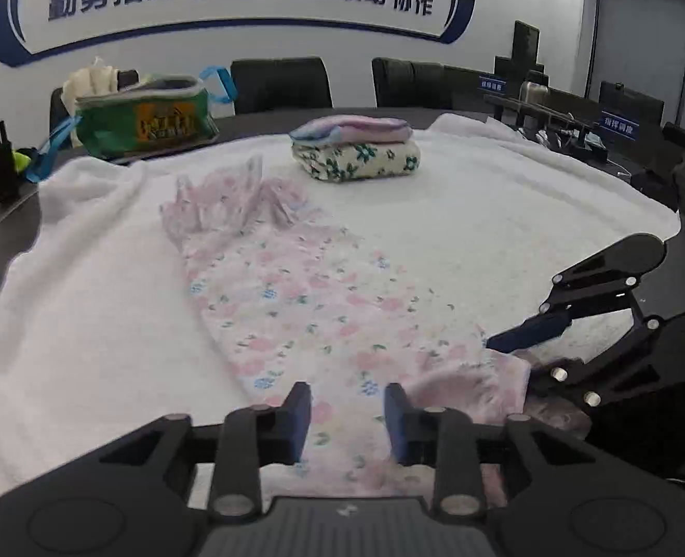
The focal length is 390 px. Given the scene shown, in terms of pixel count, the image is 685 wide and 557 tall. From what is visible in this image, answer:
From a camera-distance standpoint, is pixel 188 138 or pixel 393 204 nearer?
pixel 393 204

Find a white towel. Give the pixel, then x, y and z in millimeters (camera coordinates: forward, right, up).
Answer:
[453,216], at (462, 137, 78)

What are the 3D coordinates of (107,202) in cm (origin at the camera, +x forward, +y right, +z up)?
(41.2, -29.3, 9.8)

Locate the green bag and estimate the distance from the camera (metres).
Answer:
(146, 119), 0.652 metres

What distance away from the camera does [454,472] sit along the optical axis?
68 millimetres

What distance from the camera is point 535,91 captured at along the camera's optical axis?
1.295 meters

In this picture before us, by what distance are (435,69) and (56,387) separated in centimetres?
221.2

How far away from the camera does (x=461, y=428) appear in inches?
3.48

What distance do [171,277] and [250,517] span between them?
0.980 ft

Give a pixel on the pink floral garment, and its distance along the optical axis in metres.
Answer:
(307,309), 0.270 metres

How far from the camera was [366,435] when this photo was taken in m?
0.181

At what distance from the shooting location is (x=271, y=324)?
0.259 metres

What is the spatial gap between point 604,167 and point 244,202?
1125 millimetres

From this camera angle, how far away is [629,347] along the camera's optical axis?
16.0cm

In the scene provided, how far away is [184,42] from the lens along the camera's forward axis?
6.798 ft

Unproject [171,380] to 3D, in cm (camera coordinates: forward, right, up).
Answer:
(21.9, -10.8, -6.3)

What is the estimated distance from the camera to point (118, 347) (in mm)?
239

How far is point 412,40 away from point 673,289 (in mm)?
3439

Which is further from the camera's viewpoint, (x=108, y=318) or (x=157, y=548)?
(x=108, y=318)

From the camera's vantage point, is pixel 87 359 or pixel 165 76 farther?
pixel 165 76
